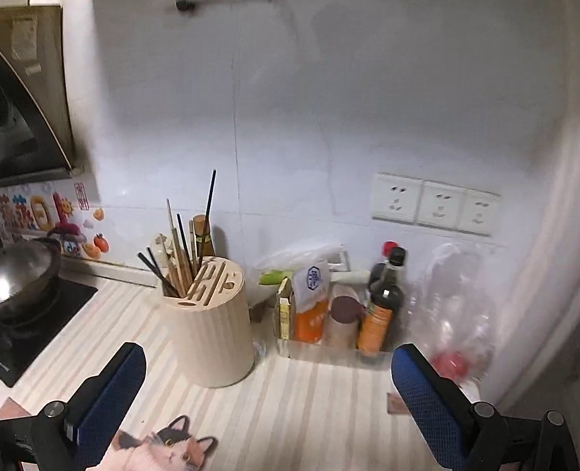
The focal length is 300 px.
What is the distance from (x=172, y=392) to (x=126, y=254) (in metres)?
0.422

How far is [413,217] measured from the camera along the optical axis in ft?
1.763

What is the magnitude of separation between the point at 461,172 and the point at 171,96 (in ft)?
1.871

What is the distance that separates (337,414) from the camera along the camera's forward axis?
0.442 metres

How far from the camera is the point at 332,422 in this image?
1.407 ft

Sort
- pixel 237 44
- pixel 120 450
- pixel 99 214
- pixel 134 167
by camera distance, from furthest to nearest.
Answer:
pixel 99 214, pixel 134 167, pixel 237 44, pixel 120 450

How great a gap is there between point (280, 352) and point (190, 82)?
0.556 metres

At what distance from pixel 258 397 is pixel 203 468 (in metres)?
0.169

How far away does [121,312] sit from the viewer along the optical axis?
639 millimetres

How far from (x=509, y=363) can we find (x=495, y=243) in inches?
10.74

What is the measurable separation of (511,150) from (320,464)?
64.8cm

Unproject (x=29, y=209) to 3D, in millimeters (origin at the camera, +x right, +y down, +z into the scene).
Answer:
(-890, -116, 723)

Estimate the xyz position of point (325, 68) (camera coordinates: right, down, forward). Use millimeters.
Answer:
(64, -284, 443)

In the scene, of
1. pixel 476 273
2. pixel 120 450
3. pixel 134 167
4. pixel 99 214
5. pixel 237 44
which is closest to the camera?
pixel 120 450

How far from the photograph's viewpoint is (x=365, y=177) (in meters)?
0.522

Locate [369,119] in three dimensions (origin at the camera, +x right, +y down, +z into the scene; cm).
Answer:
(14.0, -20.2, 47.2)

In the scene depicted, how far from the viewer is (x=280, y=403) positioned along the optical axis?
1.515ft

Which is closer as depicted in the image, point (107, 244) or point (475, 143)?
point (475, 143)

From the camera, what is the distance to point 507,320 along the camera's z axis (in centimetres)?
47.5

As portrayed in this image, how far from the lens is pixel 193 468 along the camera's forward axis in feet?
1.096

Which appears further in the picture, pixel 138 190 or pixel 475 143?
pixel 138 190

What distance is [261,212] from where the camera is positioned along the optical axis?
593 mm

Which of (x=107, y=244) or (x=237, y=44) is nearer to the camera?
(x=237, y=44)
